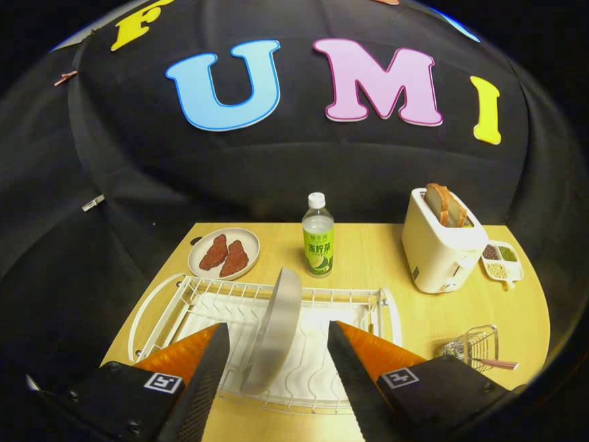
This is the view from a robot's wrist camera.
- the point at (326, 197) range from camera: 66 cm.
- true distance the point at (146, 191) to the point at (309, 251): 66 cm.
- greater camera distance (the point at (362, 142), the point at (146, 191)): The point at (146, 191).
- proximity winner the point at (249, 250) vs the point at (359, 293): The point at (359, 293).
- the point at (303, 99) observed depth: 48 cm.
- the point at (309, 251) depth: 43 cm.
